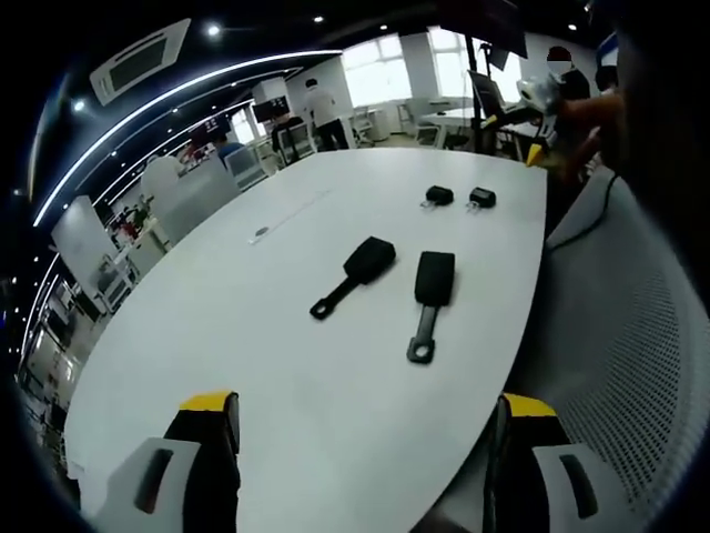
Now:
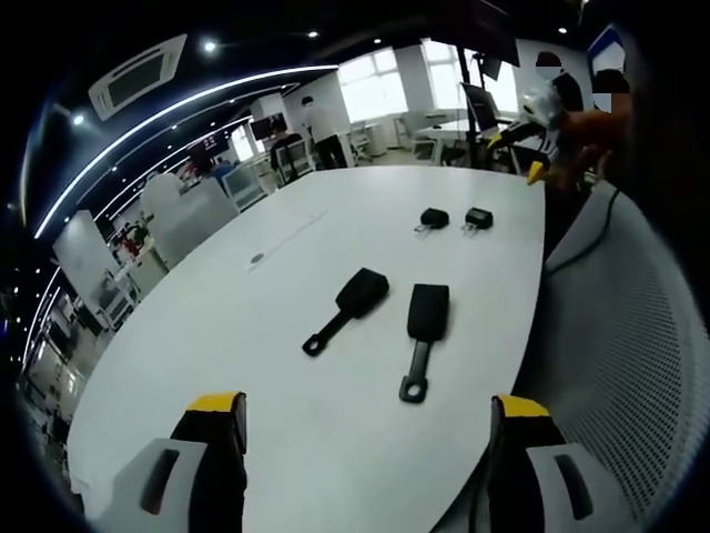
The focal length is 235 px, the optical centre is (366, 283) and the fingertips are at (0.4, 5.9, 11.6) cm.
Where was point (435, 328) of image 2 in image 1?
[441, 293]
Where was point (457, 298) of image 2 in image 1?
[461, 268]
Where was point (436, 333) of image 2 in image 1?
[443, 298]
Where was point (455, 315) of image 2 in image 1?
[460, 284]
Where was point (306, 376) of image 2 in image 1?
[313, 340]
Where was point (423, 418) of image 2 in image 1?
[430, 380]
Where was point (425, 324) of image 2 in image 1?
[432, 289]
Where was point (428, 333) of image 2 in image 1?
[435, 298]
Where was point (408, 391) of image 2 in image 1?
[416, 352]
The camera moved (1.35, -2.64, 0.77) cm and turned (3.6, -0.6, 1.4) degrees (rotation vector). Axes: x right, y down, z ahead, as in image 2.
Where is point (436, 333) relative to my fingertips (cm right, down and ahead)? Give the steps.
Match in image 1: (443, 298)
Lens distortion: too large to triangulate
Depth by eye ≈ 26.9 cm
Right of the camera ≈ 8.4 cm
Down from the camera ≈ 6.0 cm
From the fingertips = (right, down, depth) - fingertips = (8.4, 6.0, 26.9) - (0.4, 5.9, 11.6) = (8.0, 0.1, 15.3) cm
Would closing now pinch that exact spot? no
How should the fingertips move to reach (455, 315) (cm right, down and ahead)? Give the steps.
Match in image 1: (460, 284)
Lens distortion: too large to triangulate
Depth by eye ≈ 29.8 cm
Right of the camera ≈ 11.9 cm
Down from the camera ≈ 4.4 cm
From the fingertips = (right, down, depth) - fingertips = (11.9, 4.4, 29.8) - (0.4, 5.9, 11.6) = (11.5, -1.5, 18.2) cm
Would closing now pinch that exact spot? no
